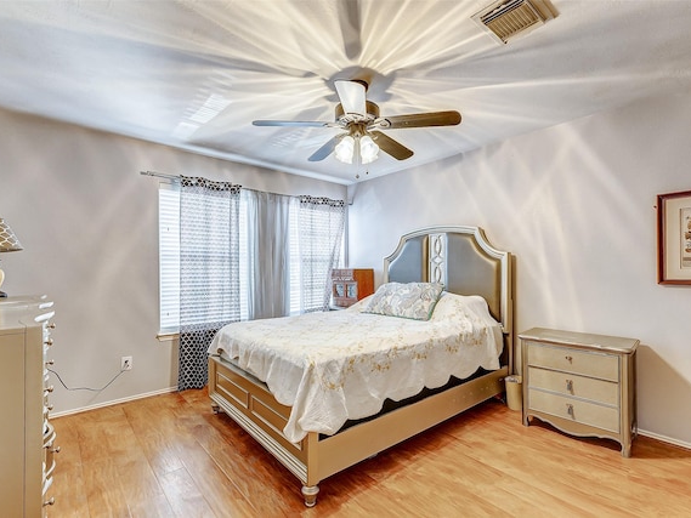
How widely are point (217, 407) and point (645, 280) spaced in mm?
3537

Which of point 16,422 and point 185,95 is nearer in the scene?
point 16,422

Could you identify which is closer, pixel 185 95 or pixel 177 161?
pixel 185 95

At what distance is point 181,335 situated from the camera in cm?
358

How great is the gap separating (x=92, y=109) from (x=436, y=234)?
3271mm

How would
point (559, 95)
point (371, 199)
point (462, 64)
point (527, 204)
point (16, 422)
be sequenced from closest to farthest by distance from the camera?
1. point (16, 422)
2. point (462, 64)
3. point (559, 95)
4. point (527, 204)
5. point (371, 199)

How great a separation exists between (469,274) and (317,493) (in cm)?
237

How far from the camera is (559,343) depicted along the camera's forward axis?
251cm

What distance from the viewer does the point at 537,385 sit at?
265 cm

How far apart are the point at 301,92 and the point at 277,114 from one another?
43cm

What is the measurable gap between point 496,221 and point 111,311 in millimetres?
3746

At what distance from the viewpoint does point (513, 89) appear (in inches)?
92.8

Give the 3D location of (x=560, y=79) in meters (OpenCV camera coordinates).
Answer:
(1.41, -1.18, 2.23)

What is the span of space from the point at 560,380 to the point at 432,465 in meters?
1.15

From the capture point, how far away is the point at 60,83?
7.83 feet

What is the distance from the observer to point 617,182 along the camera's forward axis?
263cm

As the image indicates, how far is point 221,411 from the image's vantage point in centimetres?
304

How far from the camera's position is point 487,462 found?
7.28 feet

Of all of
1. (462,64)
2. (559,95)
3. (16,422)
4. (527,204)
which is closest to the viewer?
(16,422)

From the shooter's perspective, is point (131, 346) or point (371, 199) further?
point (371, 199)

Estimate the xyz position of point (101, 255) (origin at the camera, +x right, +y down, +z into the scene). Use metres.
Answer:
(-2.20, -0.03, 3.24)

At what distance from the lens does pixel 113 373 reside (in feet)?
10.8

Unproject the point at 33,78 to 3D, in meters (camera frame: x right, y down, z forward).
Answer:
(-2.01, -1.17, 2.33)
